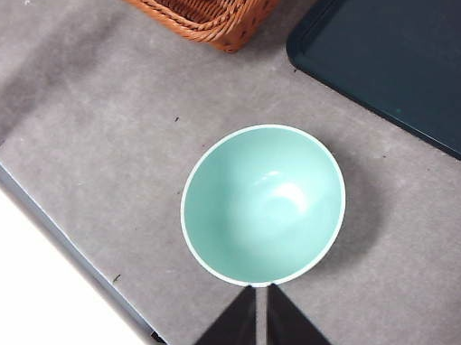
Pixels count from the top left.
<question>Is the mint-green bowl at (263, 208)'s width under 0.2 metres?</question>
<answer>yes</answer>
